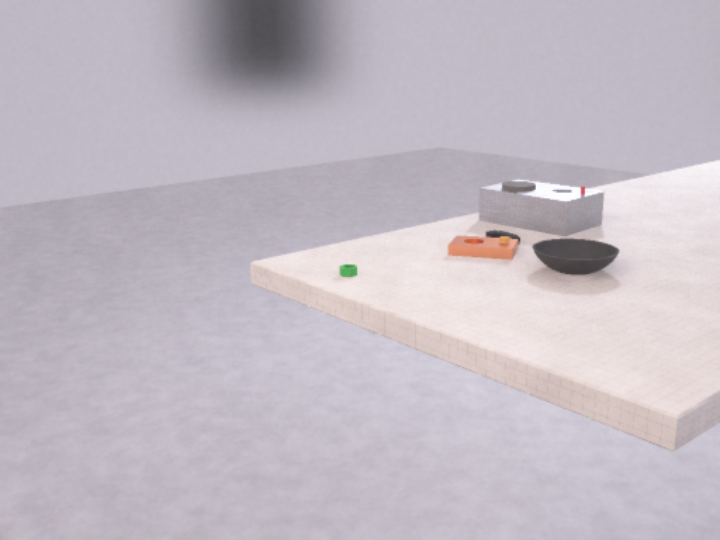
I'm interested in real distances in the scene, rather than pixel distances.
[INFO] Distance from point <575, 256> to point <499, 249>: 9.2 cm
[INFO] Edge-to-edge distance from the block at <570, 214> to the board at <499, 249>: 10.0 cm
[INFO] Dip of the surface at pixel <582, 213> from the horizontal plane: 90 degrees
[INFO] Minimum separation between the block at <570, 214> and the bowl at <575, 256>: 11.4 cm
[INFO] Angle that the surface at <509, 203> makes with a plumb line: 0 degrees
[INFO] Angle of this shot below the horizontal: 16 degrees
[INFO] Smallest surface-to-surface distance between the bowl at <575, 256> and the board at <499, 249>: 3.2 cm
